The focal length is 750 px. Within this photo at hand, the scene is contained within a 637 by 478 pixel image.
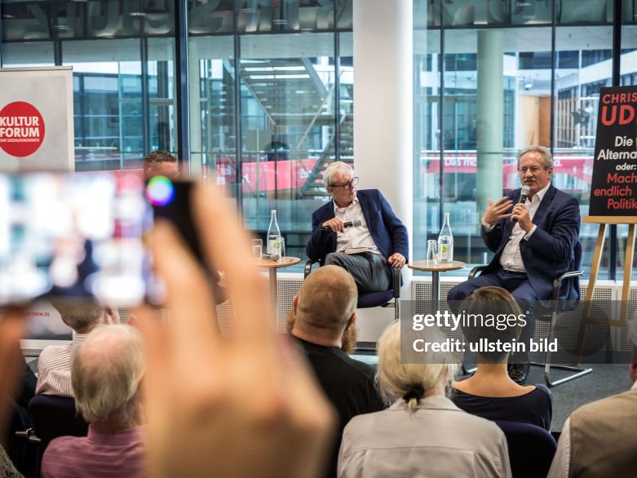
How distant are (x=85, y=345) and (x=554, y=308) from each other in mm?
3419

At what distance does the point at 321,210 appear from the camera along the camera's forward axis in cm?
541

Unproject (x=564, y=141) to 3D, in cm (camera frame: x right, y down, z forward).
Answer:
(285, -113, 873)

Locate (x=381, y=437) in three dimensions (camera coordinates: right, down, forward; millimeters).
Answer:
(153, 484, 1837)

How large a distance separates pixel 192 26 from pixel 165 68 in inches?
28.8

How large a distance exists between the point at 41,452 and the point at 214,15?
333 inches

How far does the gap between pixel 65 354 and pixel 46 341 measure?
2972 mm

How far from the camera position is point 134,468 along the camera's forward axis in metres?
1.58

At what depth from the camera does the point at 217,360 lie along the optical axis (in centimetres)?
23

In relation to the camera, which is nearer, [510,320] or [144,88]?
[510,320]

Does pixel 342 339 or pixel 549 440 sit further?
pixel 342 339

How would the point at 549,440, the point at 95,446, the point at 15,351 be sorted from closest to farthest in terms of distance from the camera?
1. the point at 15,351
2. the point at 95,446
3. the point at 549,440

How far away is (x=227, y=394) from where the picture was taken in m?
0.22

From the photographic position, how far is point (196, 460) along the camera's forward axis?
23 centimetres

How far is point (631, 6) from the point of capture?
9.13 m

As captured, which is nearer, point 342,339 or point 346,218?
point 342,339

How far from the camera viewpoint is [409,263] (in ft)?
17.5

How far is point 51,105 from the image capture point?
5314 mm

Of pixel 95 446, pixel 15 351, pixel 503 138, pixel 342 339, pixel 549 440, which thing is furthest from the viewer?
pixel 503 138

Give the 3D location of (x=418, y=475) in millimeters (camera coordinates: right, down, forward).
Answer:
(234, 551, 1758)

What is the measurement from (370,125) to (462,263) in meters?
1.32

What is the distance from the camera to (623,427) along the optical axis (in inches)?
64.9

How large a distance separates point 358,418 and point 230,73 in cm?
895
